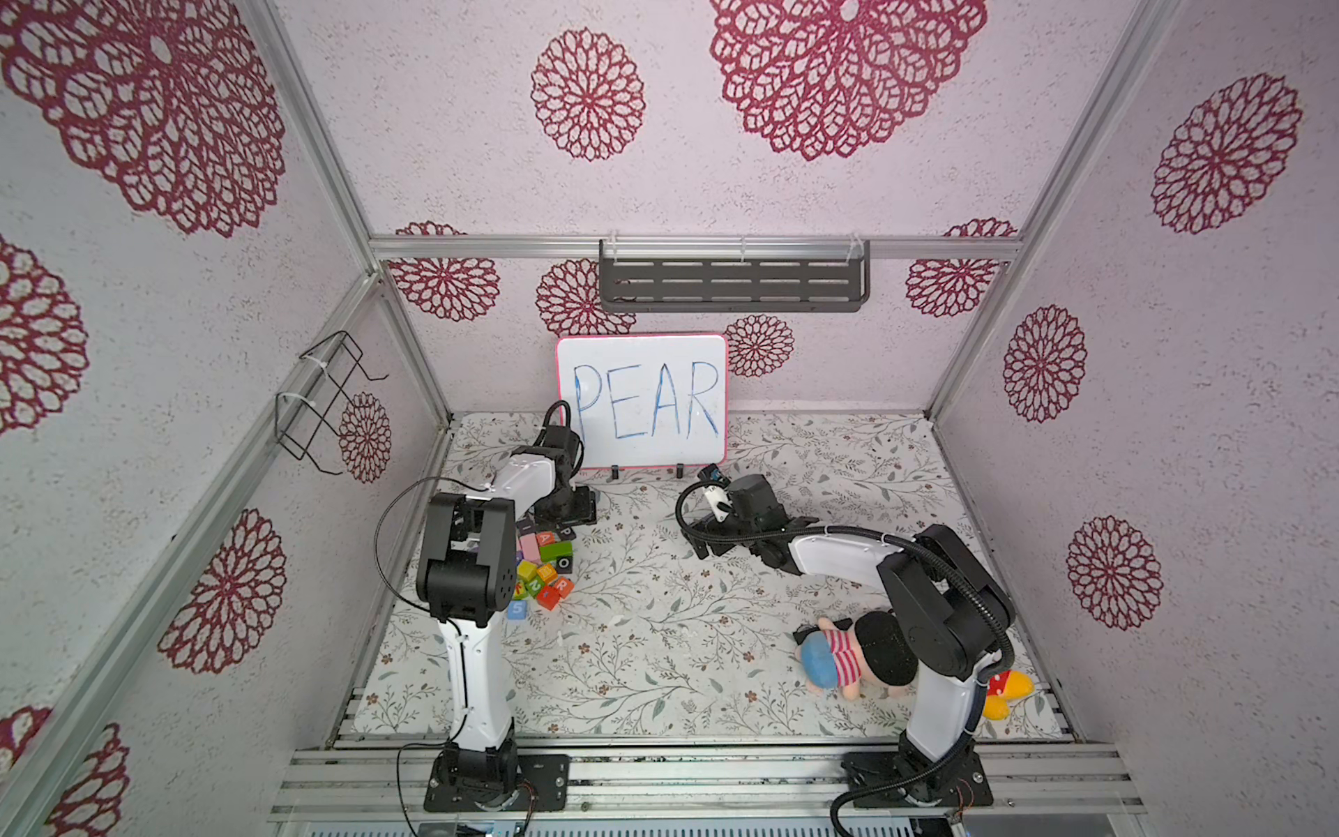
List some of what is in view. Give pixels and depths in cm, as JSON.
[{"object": "yellow plush toy red dress", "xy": [1005, 686], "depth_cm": 79.4}, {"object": "pink framed whiteboard", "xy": [637, 402], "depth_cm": 107.0}, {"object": "striped plush doll", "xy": [865, 655], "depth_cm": 80.6}, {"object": "long green block", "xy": [549, 552], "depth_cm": 99.5}]
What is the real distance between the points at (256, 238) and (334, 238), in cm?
19.0
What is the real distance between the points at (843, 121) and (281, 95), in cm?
82.9
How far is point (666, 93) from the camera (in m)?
0.780
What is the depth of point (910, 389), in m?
1.237
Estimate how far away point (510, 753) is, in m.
0.677
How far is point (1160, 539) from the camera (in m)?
0.718
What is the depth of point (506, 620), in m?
0.918
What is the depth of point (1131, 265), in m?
0.752
